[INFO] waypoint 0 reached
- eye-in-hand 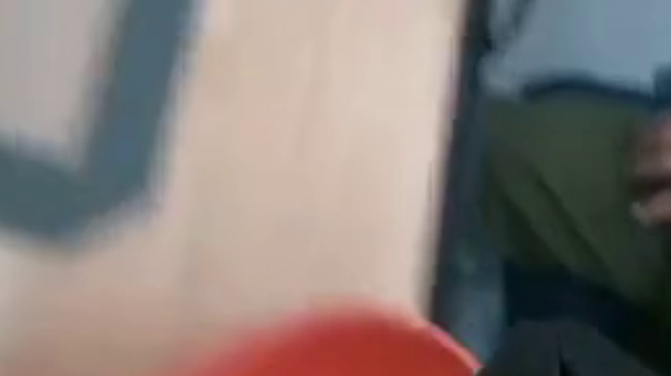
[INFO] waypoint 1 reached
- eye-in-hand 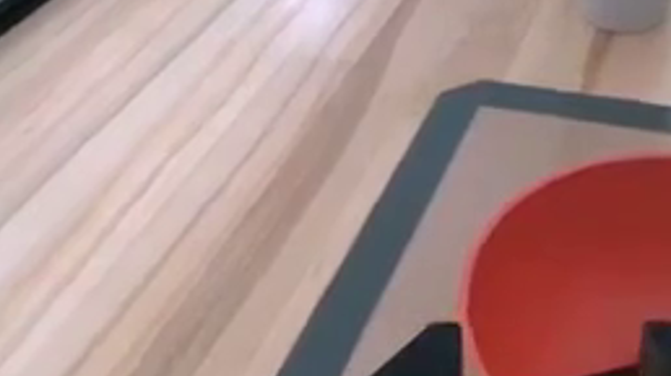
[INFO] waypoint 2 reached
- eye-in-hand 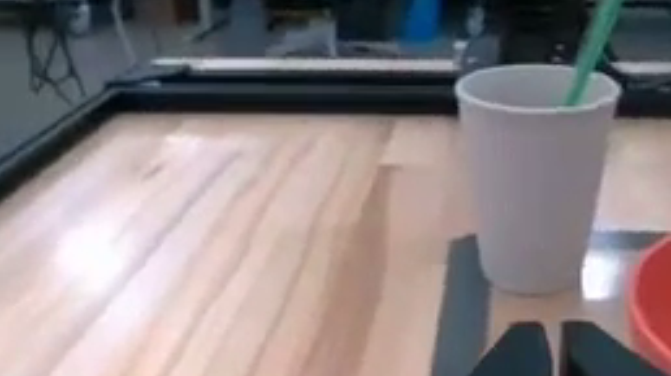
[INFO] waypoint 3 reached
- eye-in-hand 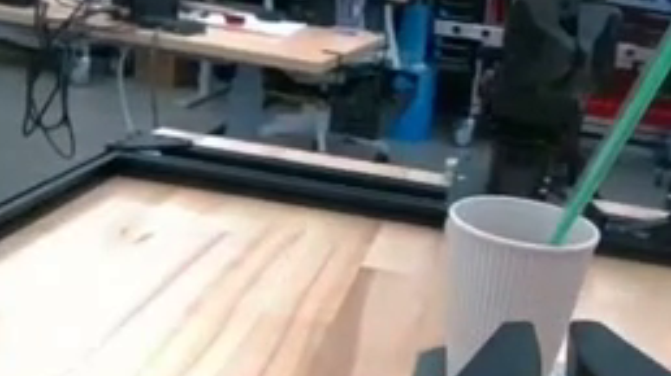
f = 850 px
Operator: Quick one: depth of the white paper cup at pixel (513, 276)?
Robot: About 429 mm.
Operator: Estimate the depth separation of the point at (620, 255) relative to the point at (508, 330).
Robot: About 643 mm.
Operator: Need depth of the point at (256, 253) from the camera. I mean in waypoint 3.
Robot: About 668 mm.
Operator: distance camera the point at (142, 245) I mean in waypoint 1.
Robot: About 432 mm.
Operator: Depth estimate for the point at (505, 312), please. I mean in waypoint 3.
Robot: About 438 mm.
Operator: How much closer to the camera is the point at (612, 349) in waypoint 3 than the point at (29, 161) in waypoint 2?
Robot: 575 mm.
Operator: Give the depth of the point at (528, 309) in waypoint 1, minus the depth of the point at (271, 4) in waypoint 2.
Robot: -2300 mm.
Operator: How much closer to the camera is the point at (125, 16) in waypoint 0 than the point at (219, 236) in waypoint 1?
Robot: 151 mm.
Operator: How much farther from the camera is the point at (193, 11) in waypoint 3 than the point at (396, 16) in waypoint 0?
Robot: 2019 mm.
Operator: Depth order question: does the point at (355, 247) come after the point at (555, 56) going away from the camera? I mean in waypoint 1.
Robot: No.
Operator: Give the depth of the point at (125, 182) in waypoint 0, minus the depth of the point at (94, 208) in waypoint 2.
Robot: -329 mm.
